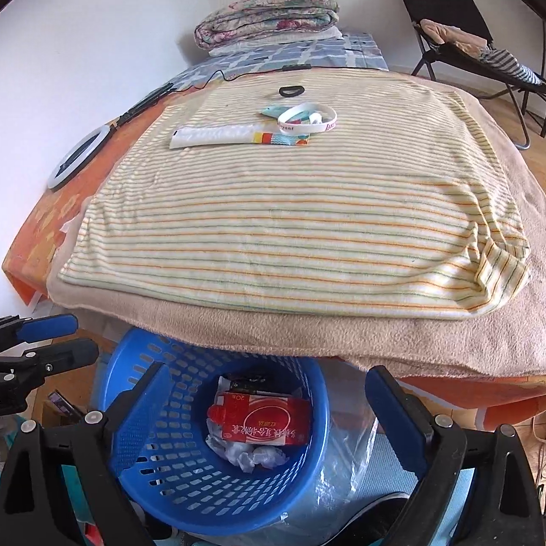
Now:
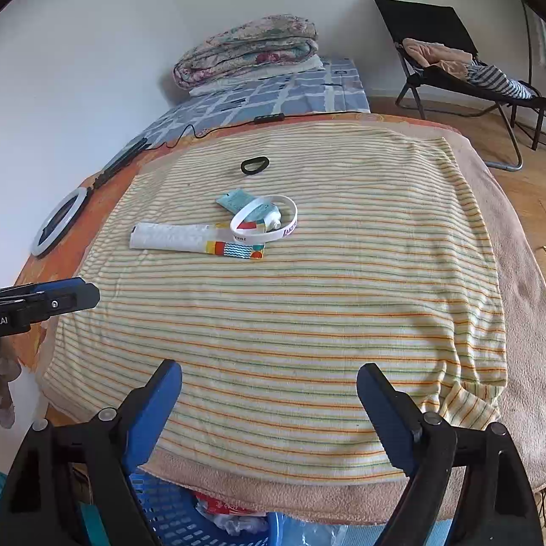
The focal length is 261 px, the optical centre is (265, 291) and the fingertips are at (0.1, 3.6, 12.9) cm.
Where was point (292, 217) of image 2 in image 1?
[332, 119]
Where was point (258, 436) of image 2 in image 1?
[318, 270]
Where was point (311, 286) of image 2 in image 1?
[353, 161]
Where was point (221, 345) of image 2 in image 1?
[274, 199]
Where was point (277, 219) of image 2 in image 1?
[319, 119]
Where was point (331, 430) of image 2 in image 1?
[390, 264]
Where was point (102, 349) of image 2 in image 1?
[135, 227]
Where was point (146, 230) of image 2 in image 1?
[189, 132]
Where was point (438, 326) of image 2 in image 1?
[465, 194]
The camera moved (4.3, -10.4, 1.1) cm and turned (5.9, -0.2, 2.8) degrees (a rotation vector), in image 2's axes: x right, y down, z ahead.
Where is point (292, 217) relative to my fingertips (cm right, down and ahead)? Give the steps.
Same point in image 1: (332, 119)
Lens distortion: too large to triangulate
Depth ≈ 26.9 cm
Right of the camera ≈ 2.9 cm
Down from the camera ≈ -7.9 cm
Offset = (right, down, depth) − fingertips = (2.9, -7.9, 26.9) − (0.1, 3.6, 12.9) = (2.8, -11.5, 14.0) cm
Between the fingers? no
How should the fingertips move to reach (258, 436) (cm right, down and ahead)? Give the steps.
Same point in image 1: (318, 270)
Lens distortion: too large to triangulate
Depth ≈ 17.0 cm
Right of the camera ≈ -0.5 cm
Down from the camera ≈ 10.6 cm
Offset = (right, down, depth) − fingertips = (-0.5, 10.6, 17.0) − (0.1, 3.6, 12.9) = (-0.6, 7.0, 4.1) cm
Between the fingers? no
